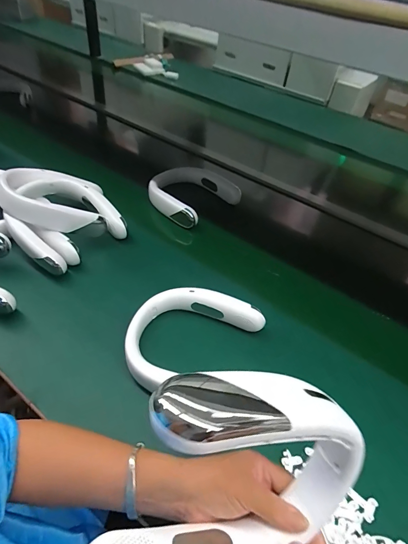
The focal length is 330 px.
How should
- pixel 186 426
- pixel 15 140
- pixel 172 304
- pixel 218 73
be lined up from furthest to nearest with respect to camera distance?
pixel 218 73, pixel 15 140, pixel 172 304, pixel 186 426

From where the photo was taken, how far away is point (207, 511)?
30.0 cm

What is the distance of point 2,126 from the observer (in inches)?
44.67

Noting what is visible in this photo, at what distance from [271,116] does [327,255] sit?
0.90 metres

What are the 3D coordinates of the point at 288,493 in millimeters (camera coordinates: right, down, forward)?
(81, 212, 314)

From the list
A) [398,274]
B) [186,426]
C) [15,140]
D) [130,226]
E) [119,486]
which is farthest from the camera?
[398,274]

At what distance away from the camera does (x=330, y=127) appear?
2.01 m

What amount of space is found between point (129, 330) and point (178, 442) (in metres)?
0.33

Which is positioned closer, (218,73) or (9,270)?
(9,270)

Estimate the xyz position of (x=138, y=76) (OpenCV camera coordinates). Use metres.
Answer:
(-0.311, -0.926, 1.554)

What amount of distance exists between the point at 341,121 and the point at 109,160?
1.40m

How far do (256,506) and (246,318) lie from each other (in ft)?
0.96

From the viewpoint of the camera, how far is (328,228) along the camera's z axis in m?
1.59

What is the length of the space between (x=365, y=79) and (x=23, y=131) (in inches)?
60.74

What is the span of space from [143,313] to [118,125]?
6.485 ft

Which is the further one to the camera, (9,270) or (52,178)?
(52,178)

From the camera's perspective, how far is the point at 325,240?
1.62 m

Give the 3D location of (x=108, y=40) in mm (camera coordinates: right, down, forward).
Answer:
(-540, -1314, 1864)

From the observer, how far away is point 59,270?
0.61 meters

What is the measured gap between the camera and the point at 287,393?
234 millimetres

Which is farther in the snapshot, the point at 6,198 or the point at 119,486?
the point at 6,198

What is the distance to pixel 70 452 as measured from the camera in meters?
0.35

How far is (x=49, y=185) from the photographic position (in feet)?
2.26
